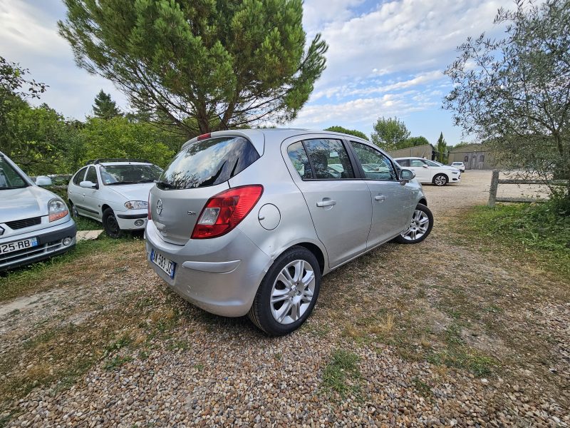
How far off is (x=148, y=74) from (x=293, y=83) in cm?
463

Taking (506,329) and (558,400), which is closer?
(558,400)

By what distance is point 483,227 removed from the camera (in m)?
4.87

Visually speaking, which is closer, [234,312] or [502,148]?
[234,312]

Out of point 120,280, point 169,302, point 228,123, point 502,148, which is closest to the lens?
point 169,302

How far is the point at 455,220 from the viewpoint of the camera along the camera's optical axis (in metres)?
5.58

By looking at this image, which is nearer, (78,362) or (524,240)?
(78,362)

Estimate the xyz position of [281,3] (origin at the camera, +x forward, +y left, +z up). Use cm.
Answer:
(748, 9, 620)

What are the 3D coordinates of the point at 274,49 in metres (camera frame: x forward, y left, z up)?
(7.52, 0.31, 4.87)

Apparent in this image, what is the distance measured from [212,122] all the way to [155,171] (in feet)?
13.5

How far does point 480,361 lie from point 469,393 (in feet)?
1.09

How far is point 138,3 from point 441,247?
848 cm

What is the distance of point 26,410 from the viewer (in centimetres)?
144

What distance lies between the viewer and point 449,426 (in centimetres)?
131

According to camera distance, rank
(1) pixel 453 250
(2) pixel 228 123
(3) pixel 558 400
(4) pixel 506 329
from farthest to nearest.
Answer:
1. (2) pixel 228 123
2. (1) pixel 453 250
3. (4) pixel 506 329
4. (3) pixel 558 400

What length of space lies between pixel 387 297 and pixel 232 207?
183 centimetres

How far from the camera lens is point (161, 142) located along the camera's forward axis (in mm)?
9336

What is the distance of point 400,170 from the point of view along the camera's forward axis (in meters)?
3.45

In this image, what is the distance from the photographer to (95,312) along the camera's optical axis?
2.38 m

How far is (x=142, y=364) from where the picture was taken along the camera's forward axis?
175 centimetres

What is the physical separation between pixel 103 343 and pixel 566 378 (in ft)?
10.4

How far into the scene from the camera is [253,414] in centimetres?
140

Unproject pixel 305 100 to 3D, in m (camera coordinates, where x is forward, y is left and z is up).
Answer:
(9.02, -0.72, 4.05)
